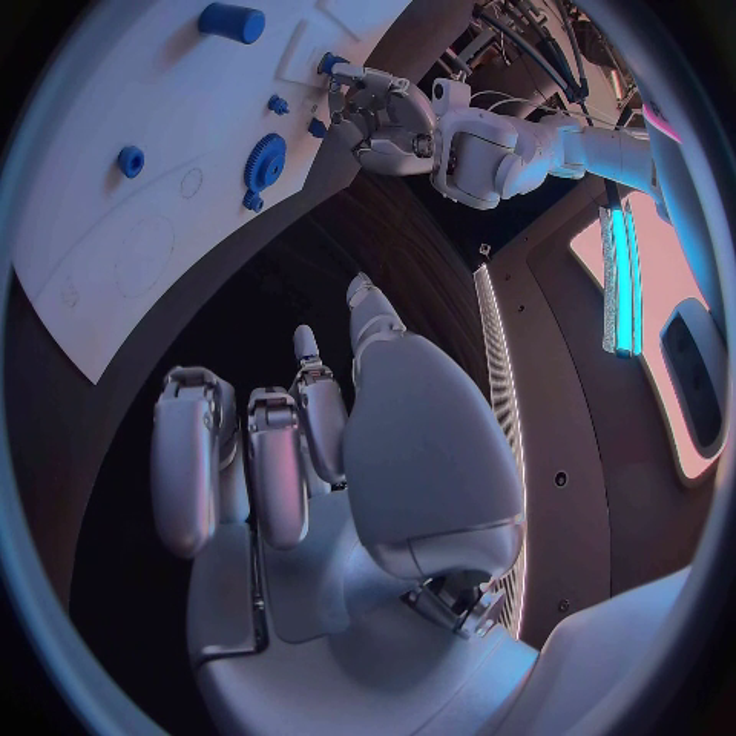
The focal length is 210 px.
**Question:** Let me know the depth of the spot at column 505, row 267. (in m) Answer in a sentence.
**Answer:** Seen from the camera, the spot at column 505, row 267 lies at a depth of 2.01 m.

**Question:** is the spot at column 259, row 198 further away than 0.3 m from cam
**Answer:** Nope

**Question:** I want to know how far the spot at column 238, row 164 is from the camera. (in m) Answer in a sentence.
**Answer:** In camera coordinates, the spot at column 238, row 164 has a depth of 0.15 m.

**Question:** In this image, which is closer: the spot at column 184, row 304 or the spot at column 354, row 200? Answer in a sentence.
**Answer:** Of the spot at column 184, row 304 and the spot at column 354, row 200, the shallower in depth is the spot at column 184, row 304.

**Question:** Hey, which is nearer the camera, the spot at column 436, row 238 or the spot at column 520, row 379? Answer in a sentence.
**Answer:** From the camera's viewpoint, the closer of the spot at column 436, row 238 and the spot at column 520, row 379 is the spot at column 520, row 379.

